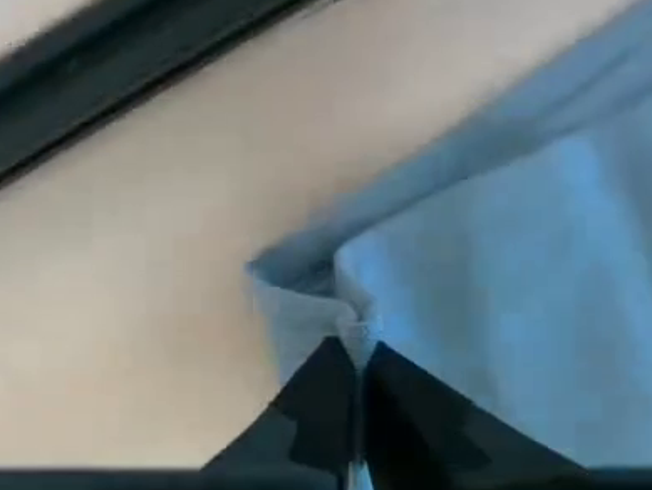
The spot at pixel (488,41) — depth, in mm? about 151 mm
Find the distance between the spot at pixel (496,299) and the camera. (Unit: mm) about 147 mm
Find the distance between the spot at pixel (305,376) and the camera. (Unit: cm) about 8.4 cm
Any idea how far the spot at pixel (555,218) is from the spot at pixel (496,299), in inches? about 1.0 in
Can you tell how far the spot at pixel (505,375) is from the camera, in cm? about 14.6 cm
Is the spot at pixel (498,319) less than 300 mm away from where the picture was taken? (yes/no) yes
